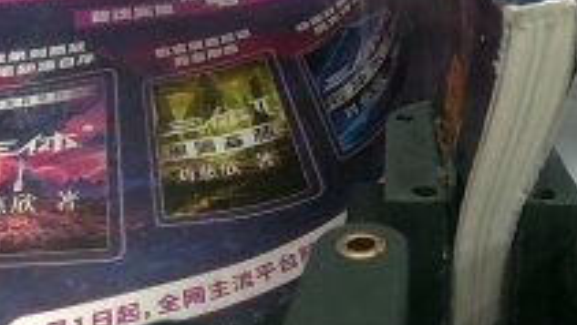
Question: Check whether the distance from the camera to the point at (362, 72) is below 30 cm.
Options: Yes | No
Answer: Yes

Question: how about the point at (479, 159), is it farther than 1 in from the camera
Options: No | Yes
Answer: Yes

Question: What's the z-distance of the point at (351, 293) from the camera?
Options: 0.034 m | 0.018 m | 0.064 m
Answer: 0.064 m

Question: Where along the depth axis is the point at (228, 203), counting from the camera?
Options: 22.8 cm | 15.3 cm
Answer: 15.3 cm

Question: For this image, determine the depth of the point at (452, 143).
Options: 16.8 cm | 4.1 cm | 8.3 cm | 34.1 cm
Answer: 8.3 cm

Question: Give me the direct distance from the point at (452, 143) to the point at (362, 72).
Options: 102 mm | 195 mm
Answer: 102 mm

